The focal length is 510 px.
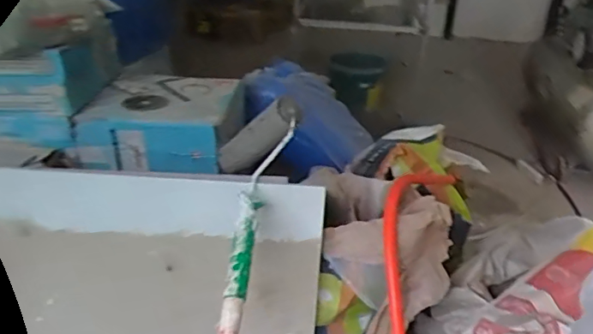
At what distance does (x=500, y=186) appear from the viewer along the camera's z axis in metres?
1.926

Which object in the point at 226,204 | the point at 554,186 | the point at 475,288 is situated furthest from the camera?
the point at 554,186

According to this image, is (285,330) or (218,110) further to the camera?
(218,110)

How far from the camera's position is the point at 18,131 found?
1.062 metres

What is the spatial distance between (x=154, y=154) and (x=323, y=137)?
0.510 m

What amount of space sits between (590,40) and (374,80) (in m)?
1.000

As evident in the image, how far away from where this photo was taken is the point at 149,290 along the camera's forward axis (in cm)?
85.2

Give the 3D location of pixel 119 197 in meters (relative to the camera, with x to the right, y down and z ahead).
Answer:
(-0.270, 0.046, 0.773)

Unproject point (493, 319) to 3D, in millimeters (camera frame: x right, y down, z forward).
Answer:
(339, 263, 874)

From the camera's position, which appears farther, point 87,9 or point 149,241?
point 87,9

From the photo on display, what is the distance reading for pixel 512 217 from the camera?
1860mm

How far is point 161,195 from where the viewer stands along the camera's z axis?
78.0cm

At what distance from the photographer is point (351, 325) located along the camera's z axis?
0.934 metres

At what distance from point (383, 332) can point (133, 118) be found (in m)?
0.647

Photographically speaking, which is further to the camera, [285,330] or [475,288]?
[475,288]

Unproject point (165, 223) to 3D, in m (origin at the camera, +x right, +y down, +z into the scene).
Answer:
(-0.207, 0.089, 0.801)

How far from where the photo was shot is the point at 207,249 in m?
0.822

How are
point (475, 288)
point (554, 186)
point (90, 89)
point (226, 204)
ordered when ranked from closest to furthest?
point (226, 204)
point (475, 288)
point (90, 89)
point (554, 186)

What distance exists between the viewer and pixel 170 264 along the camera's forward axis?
0.834 metres

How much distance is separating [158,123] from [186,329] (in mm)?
417

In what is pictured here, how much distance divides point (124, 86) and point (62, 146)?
0.223 m

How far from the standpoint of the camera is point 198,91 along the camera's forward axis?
1.223 metres

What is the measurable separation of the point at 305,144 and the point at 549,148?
109.8 centimetres
